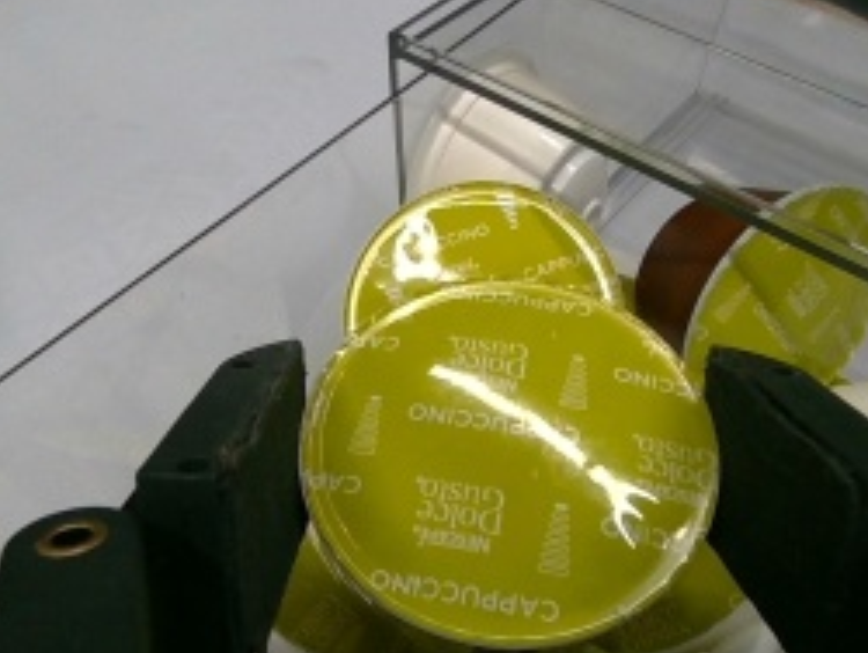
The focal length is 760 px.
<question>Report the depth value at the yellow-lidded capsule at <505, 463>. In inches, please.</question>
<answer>Its depth is about 3.4 inches.</answer>
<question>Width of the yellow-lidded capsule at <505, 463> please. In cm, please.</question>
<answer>I'd put it at 4.8 centimeters.</answer>
